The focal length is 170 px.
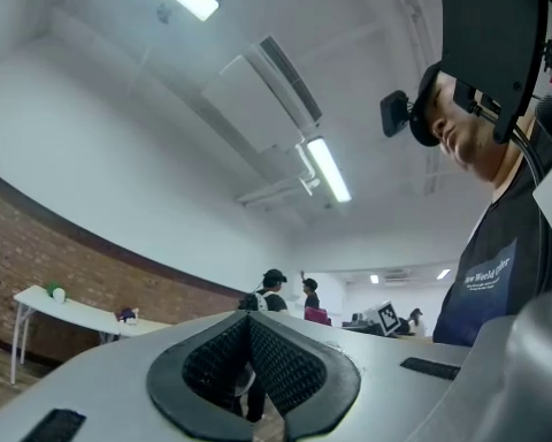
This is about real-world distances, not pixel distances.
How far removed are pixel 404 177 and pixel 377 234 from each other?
1.148 metres

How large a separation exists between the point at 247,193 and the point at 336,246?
6.947 ft

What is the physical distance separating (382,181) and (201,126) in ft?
10.325

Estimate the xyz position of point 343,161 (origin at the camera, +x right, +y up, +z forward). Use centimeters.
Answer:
(112.9, 97.9, 280.8)

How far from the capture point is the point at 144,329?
113.9 cm

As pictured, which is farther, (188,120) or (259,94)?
(188,120)

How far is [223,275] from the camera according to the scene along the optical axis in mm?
2393

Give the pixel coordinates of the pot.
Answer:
(54, 294)

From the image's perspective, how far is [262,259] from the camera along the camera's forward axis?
3.211 meters

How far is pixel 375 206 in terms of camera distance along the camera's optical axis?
3415 mm

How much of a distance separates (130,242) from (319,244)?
3.396 m

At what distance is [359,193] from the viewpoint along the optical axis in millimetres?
3414

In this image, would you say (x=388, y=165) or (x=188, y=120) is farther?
(x=388, y=165)

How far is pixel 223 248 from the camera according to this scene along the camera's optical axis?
2.495m

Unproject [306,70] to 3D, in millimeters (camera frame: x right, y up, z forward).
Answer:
(412, 1747, 1705)

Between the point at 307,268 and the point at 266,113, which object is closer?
the point at 266,113

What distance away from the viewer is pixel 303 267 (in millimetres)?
3754

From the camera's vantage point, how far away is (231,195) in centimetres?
283.6
